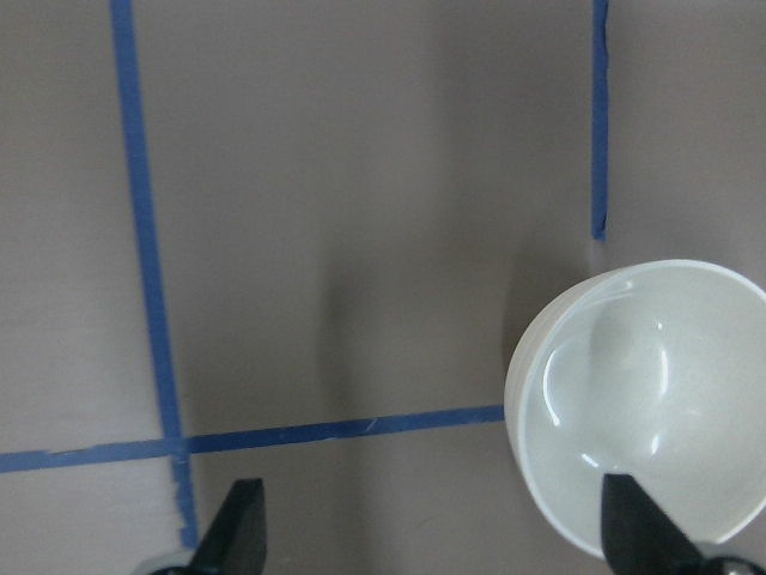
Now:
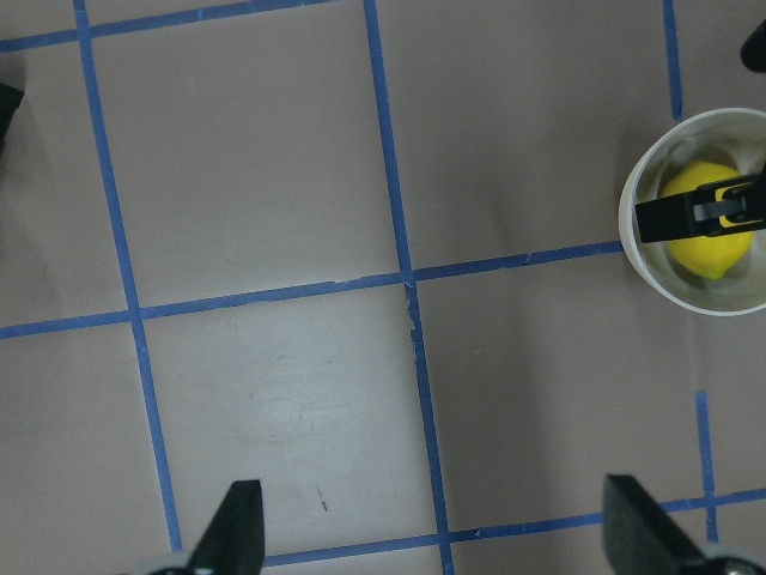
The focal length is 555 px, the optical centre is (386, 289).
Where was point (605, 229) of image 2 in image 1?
[486, 389]
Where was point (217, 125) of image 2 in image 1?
out of view
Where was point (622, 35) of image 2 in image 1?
[536, 106]
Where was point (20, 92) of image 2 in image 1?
out of view
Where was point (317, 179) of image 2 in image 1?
[21, 280]
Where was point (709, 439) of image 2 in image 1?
out of view
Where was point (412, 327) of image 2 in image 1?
[181, 524]
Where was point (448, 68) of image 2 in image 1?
[263, 121]
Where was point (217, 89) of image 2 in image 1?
out of view
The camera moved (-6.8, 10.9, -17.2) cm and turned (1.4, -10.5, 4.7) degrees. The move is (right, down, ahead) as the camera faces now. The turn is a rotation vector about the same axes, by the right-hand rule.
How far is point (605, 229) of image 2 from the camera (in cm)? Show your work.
In image 1: (486, 389)
Lens distortion: small
Corrected for the turn = (486, 389) rotated by (-1.4, 10.5, -4.7) degrees = (606, 395)
Disparity in y = 395 − 229 = 166 px
Pixels from centre = 395 − 289 = 106 px
Depth = (focal length × move down − pixels from centre × move ahead) ÷ disparity = (555 × 10.9 − 106 × (-17.2)) ÷ 166 = (6049.5 − (-1823.2)) ÷ 166 = 7872.7 ÷ 166 = 47.4 cm
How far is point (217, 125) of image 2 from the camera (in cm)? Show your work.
In image 1: out of view, so can't triangulate
Depth by eye ≈ 46.8 cm
